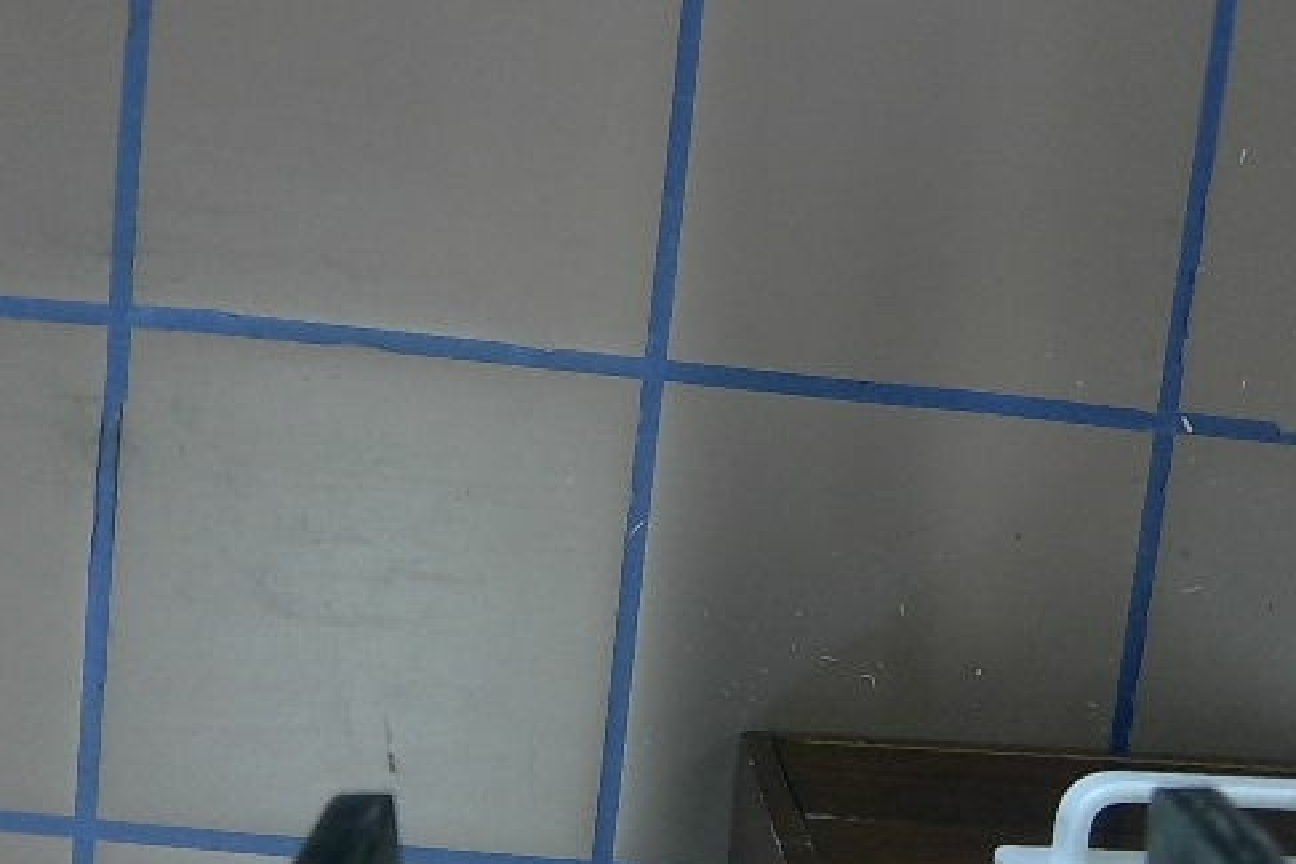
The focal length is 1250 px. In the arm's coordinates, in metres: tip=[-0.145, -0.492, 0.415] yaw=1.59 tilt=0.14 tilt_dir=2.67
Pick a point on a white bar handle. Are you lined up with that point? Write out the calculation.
White bar handle: pixel (1068, 862)
Where the gripper would land: (668, 517)
Offset right in the picture ≈ 0.127 m
Offset up in the picture ≈ -0.102 m
Picture right, in the arm's axes = (cos(yaw), sin(yaw)) = (cos(1.59), sin(1.59)) = (-0.019, 1.000)
Picture up, in the arm's axes = (-sin(yaw), cos(yaw)) = (-1.000, -0.019)
Move = offset right * picture right + offset up * picture up = 0.127 * (-0.019, 1.000) + (-0.102) * (-1.000, -0.019) = (0.100, 0.129) m
Target = tip + move = (-0.145, -0.492) + (0.100, 0.129) = (-0.045, -0.363) m
Length of the move = sqrt(0.100^2 + 0.129^2) = 0.163 m
Lined up (within 0.02 m)? 0.163 >= 0.02, so no
